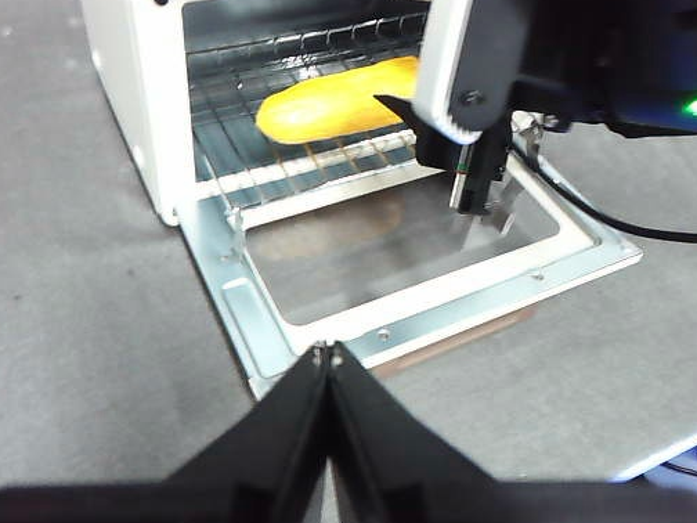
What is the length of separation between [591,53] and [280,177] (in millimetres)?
274

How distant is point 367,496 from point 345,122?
0.36 m

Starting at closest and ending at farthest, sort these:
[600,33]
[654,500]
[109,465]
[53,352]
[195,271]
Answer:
[654,500] < [600,33] < [109,465] < [53,352] < [195,271]

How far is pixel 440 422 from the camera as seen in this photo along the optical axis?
400 mm

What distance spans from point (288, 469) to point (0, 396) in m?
0.36

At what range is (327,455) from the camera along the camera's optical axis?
4.53 inches

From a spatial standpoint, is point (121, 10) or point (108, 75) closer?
point (121, 10)

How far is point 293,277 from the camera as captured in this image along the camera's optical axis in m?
0.46

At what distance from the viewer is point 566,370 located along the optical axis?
1.423ft

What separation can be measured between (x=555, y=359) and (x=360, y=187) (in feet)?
0.61

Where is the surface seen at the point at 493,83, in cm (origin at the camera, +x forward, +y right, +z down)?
(21.8, 5.0, -6.2)

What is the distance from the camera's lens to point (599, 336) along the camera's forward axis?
1.488 feet

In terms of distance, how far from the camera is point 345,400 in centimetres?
10.2

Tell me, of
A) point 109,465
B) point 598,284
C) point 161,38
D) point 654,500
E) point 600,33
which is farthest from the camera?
point 598,284

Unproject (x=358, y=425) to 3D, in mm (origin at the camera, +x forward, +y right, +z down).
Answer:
(94, 1, 24)

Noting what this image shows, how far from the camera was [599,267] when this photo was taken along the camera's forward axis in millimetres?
434

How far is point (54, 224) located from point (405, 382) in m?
0.28

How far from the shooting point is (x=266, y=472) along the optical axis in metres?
0.08

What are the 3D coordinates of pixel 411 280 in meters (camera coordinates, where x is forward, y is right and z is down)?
(0.466, 0.046, 0.014)

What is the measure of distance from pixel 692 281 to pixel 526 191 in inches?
5.69

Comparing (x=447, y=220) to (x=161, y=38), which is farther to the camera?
(x=447, y=220)

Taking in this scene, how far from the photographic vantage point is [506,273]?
0.42 metres

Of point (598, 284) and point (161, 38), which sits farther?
point (598, 284)
